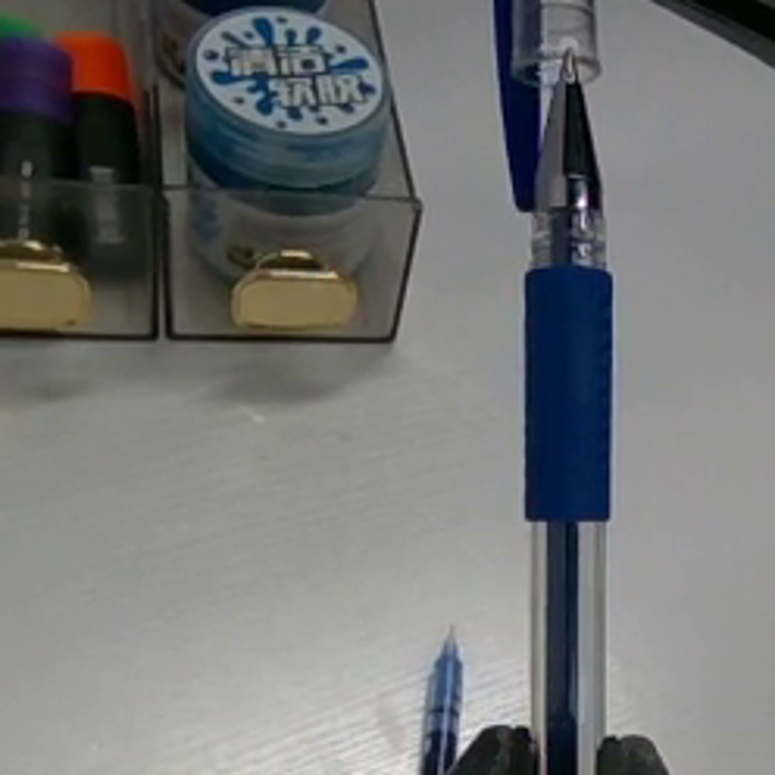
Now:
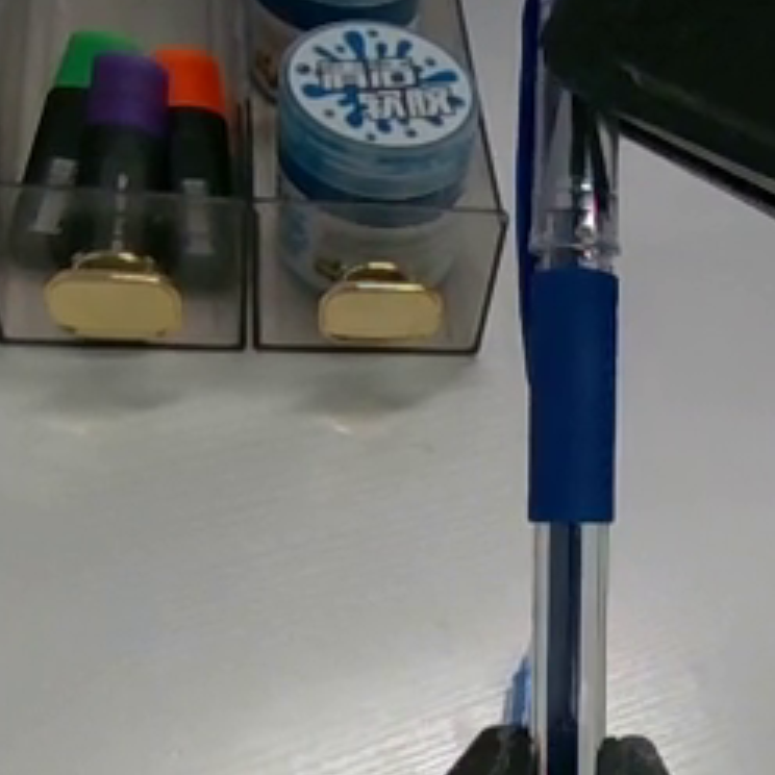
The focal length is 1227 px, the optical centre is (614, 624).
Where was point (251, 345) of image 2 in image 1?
[164, 334]
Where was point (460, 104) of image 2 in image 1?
[372, 91]
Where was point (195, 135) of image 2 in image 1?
[102, 122]
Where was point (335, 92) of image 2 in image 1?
[245, 78]
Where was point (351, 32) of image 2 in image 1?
[259, 19]
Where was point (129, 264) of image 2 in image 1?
[36, 252]
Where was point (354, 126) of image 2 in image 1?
[264, 113]
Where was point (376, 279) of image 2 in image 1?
[290, 267]
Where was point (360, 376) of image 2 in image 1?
[276, 365]
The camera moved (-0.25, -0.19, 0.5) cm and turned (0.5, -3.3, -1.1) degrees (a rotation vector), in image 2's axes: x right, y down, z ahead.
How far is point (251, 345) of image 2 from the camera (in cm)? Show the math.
In image 1: (164, 334)
Lens distortion: small
Without the rotation = (164, 334) rotated by (-0.5, 3.3, 1.1) degrees = (249, 343)
Parallax in x = 249 − 251 = -2 px, too small to triangulate
Estimated depth ≈ 41.5 cm
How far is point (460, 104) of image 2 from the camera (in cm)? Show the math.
In image 1: (372, 91)
Lens distortion: small
Without the rotation = (372, 91) rotated by (-0.5, 3.3, 1.1) degrees = (455, 105)
Parallax in x = 455 − 460 = -5 px, too small to triangulate
Estimated depth ≈ 39.3 cm
